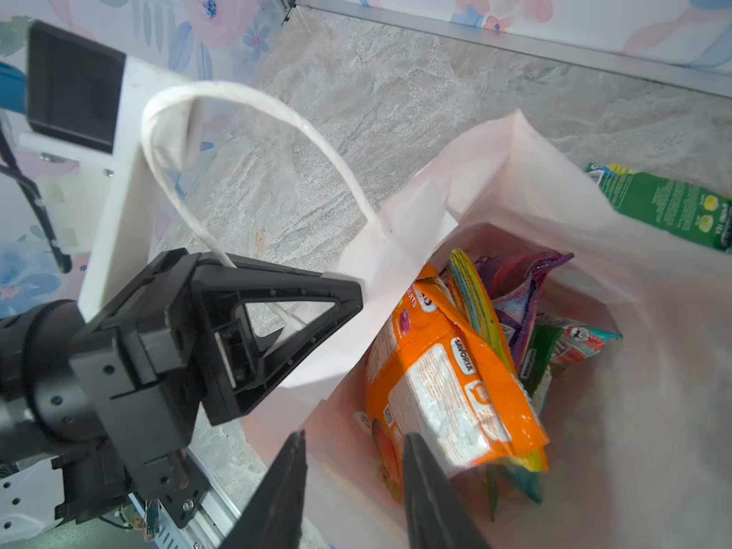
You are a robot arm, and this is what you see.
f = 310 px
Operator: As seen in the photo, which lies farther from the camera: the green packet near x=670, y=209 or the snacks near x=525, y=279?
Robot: green packet
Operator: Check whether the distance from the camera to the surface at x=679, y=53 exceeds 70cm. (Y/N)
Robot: N
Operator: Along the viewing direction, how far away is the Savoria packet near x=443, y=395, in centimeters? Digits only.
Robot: 18.0
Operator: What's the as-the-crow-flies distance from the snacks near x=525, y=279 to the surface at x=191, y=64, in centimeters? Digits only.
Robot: 65.2
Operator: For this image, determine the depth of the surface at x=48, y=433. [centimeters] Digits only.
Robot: 11.2
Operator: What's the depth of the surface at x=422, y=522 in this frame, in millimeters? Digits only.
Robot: 71
